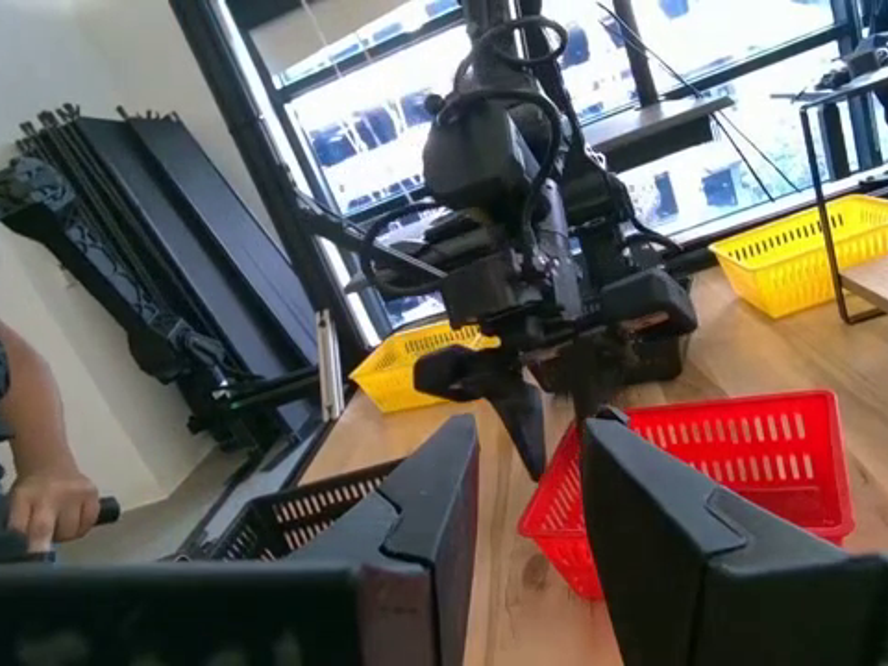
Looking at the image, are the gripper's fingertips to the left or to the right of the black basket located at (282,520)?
Right
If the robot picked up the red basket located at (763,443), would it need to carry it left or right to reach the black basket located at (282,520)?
Left
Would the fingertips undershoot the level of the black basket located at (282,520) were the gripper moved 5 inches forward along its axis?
Yes
